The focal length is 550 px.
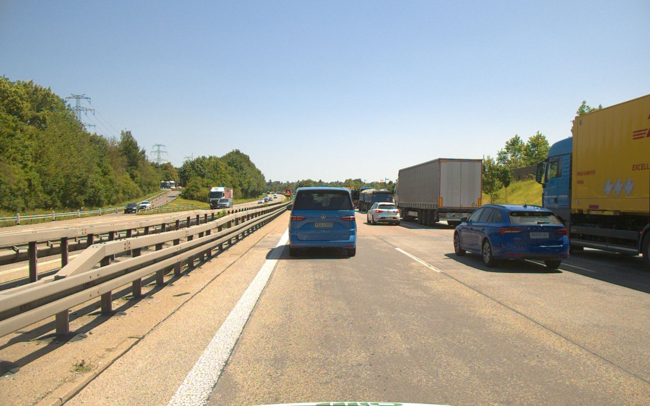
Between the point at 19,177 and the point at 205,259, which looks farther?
the point at 19,177

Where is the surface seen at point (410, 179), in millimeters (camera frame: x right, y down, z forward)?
(5936, -1434, 40642)

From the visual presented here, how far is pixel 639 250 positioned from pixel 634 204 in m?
1.08

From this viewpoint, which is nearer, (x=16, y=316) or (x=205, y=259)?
(x=16, y=316)

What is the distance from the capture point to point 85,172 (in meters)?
79.4

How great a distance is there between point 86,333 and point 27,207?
67.2 metres

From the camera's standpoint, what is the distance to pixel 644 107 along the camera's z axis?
12872mm

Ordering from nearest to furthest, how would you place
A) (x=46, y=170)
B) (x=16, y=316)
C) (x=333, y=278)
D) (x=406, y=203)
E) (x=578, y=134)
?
(x=16, y=316) → (x=333, y=278) → (x=578, y=134) → (x=406, y=203) → (x=46, y=170)

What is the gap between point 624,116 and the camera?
1374 centimetres

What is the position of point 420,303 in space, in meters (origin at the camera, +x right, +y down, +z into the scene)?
(1.35, 1.49, 8.16)

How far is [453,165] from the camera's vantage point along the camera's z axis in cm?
3182

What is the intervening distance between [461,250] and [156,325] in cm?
1056

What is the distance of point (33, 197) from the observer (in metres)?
64.3

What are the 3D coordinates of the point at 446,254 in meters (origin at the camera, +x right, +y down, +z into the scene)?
(3.35, 1.50, 15.84)

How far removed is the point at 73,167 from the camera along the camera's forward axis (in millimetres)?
76027

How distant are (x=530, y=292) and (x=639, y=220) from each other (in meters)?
8.63

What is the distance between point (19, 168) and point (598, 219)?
207 feet

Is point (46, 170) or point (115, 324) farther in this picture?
point (46, 170)

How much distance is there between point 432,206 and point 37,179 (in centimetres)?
5346

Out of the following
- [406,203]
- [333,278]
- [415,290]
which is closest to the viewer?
[415,290]

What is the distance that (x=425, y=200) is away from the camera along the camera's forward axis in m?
32.0

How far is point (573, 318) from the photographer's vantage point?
716 centimetres

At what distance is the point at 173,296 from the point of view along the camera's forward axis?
8.89 meters
